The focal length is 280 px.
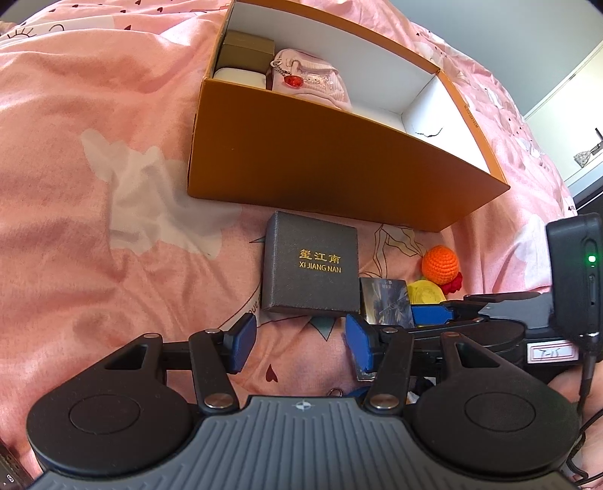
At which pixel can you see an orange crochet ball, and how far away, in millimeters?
(440, 264), 268 millimeters

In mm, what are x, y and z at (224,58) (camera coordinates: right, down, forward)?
(-86, -214, 248)

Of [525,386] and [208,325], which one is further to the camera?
[208,325]

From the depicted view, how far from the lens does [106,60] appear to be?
16.1 centimetres

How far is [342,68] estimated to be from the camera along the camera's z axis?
1.047 ft

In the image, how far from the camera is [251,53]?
9.76 inches

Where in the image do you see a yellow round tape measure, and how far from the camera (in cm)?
(426, 292), 26.8 cm

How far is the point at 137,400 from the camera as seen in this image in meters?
0.05

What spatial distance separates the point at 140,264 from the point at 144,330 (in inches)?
1.80

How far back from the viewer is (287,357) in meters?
0.21

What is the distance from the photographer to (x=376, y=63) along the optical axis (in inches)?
12.18

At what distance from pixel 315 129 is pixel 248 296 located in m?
0.13

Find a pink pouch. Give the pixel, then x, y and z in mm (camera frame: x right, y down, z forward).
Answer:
[312,81], at (12, -186, 267)

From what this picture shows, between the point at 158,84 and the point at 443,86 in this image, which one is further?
the point at 443,86

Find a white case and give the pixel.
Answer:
[239,77]

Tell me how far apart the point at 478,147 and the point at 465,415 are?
0.32 metres

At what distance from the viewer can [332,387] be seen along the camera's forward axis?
211 millimetres

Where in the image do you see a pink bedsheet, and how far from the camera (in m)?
[94,151], 0.147 m

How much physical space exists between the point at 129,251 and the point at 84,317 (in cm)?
6.3

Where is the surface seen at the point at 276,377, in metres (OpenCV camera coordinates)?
(-0.019, 0.096, 0.201)

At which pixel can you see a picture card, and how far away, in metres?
[384,301], 0.238 metres

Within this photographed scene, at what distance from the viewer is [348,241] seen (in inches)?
9.11
